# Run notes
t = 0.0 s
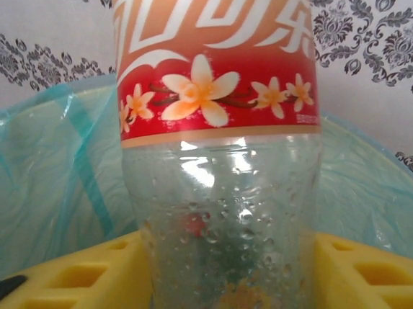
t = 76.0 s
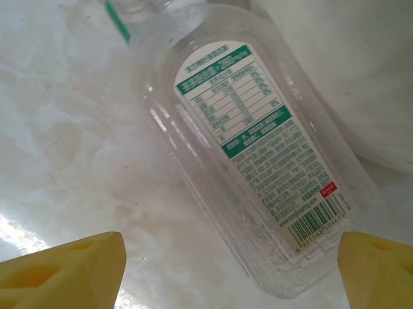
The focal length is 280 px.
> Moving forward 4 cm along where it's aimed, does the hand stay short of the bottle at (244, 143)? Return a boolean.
False
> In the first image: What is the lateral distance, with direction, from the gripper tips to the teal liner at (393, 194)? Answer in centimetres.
9.7 cm to the right.
